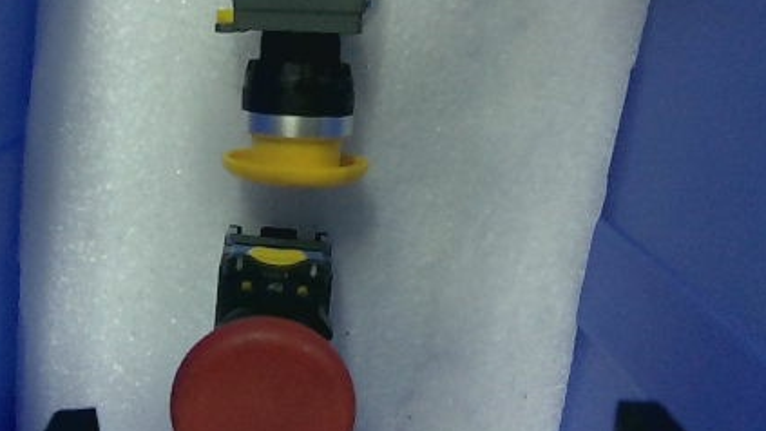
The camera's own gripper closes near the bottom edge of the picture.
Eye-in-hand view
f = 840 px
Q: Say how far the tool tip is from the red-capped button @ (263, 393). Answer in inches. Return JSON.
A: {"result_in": 0.8}
